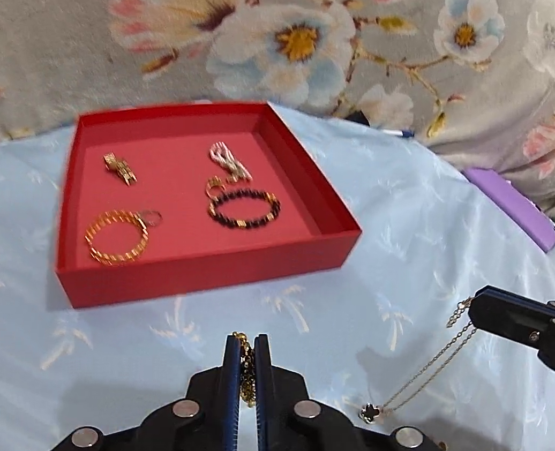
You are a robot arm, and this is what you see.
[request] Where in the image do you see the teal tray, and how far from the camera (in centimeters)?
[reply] I can't find the teal tray in this picture.
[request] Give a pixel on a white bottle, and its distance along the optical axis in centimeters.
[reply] I'd need a view that shows the white bottle, and this one doesn't.
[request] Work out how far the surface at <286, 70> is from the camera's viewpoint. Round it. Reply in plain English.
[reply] The distance from the camera to the surface at <286, 70> is 47cm.
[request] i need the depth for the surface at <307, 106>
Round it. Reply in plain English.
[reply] Measured from the camera, the surface at <307, 106> is 54cm away.
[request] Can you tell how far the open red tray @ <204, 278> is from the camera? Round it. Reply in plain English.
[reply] The camera is separated from the open red tray @ <204, 278> by 24cm.
